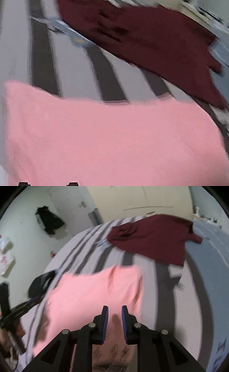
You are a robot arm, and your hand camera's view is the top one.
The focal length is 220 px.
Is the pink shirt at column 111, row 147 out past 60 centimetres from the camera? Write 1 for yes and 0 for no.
0

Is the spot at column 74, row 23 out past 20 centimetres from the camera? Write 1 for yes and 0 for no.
1

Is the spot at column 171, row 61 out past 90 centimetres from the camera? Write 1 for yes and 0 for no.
0

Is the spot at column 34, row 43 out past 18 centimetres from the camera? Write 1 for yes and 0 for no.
1

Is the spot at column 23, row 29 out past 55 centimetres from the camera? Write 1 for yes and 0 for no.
0

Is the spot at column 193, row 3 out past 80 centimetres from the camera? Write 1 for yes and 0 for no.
1

